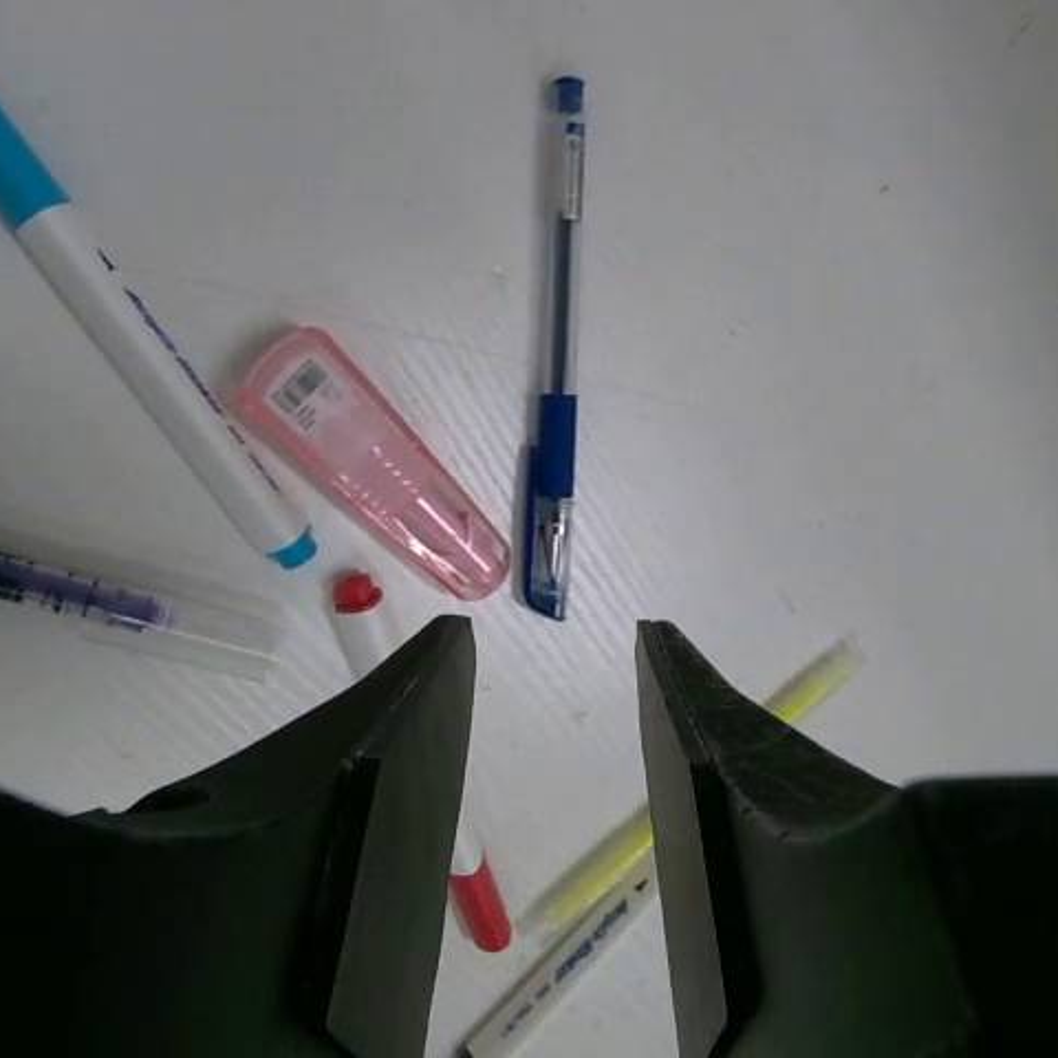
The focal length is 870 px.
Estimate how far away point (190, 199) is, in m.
0.195
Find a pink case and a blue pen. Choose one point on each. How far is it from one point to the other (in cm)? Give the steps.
Pink case: at (371, 459), depth ≈ 21.2 cm
Blue pen: at (556, 353), depth ≈ 24.4 cm
Offset across the image ≈ 5.5 cm
Depth offset = 24.4 - 21.2 = 3.2 cm
Distance = sqrt(offset across the image^2 + depth offset^2) = sqrt(5.5^2 + 3.2^2) = 6.4 cm
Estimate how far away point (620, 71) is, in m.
0.243
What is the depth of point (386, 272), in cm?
21.9
